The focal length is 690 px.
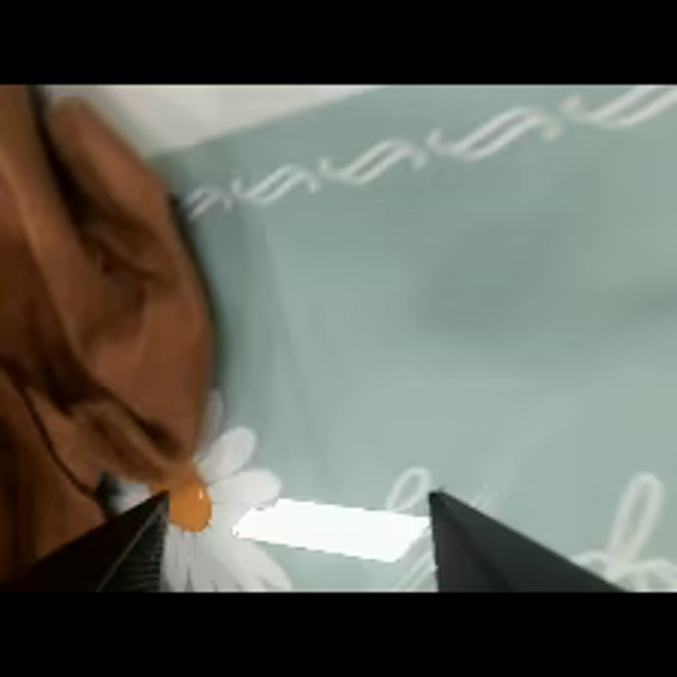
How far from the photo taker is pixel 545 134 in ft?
0.551

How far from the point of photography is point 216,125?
8.94 inches

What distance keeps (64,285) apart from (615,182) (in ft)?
0.630

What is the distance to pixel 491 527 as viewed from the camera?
16.7cm

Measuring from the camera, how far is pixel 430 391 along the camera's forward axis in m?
0.213

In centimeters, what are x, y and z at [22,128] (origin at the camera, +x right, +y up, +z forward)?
(-9.9, 9.1, 25.5)

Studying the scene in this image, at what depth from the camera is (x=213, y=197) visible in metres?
0.238

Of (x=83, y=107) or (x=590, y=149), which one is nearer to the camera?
(x=590, y=149)

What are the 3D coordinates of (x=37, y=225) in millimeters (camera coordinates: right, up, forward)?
(-96, 56, 259)

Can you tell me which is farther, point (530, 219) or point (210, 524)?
point (210, 524)

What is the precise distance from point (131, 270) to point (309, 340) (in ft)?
0.253

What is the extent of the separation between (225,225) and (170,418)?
8.1 centimetres

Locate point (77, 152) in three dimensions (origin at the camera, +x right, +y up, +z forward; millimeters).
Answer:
(-78, 80, 248)

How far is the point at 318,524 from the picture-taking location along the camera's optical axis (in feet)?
0.867

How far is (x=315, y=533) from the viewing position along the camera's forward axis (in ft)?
0.876

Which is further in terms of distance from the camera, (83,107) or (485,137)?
(83,107)

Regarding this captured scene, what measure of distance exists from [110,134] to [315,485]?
0.481 ft

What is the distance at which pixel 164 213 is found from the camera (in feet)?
0.797

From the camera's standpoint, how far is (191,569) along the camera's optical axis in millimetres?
330

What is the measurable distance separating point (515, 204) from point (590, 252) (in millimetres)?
22

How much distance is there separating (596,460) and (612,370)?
0.087ft
